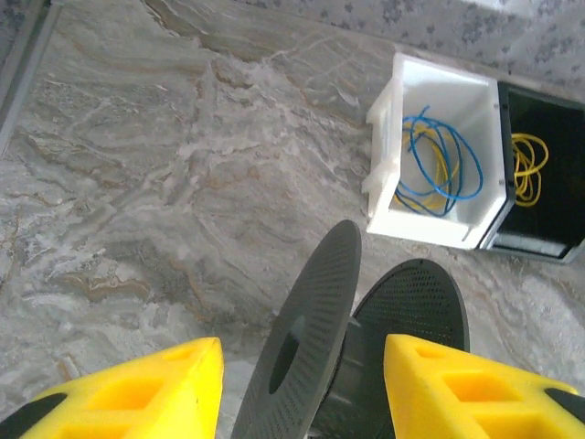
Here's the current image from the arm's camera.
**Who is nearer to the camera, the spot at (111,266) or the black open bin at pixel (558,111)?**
spot at (111,266)

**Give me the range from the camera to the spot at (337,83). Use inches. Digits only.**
17.3

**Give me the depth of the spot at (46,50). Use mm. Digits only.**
375

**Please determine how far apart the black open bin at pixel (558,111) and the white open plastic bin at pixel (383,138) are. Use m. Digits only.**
0.212

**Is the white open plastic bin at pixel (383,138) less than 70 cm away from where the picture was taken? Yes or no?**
yes

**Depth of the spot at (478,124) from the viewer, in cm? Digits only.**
39.1

